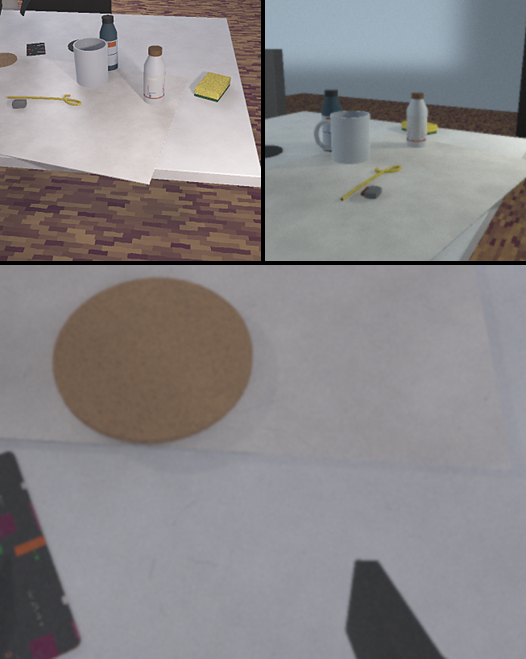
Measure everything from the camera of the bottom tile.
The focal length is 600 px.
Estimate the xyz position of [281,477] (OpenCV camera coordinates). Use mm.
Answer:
(7, 6, 241)

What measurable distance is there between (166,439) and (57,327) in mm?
80

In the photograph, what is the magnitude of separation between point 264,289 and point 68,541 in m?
0.147

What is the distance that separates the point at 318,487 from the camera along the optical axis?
24.0 centimetres

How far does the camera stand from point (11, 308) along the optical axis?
26.9 centimetres

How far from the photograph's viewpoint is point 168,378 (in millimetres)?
252

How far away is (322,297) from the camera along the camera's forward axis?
28.2 centimetres

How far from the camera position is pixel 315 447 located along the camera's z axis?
0.806ft

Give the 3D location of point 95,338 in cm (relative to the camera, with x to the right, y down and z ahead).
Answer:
(-7.4, -5.5, 25.9)

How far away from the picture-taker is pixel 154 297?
0.271m

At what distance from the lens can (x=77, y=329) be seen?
26.1 cm

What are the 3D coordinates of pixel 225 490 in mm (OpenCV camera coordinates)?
(-15, 11, 237)

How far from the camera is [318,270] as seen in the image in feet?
0.952

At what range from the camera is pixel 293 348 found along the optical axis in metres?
0.268
